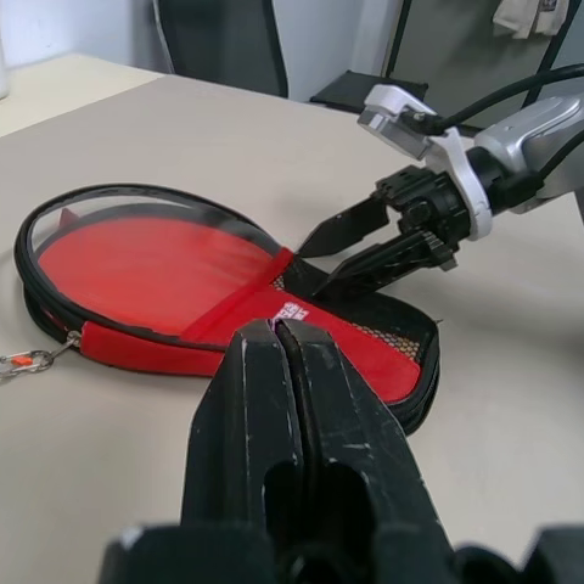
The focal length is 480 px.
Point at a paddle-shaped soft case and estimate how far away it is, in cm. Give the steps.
Location: (155, 270)
Edge pixels: (15, 249), (437, 343)
Apparent size = sqrt((437 - 15)^2 + (343 - 249)^2) = 432 px
True size: about 26.6 cm
Depth = focal length * true size / apparent size = 480 * 26.6 / 432 = 29.6 cm
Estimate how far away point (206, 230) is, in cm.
36.6
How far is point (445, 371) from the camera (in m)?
0.294
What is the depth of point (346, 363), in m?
0.076
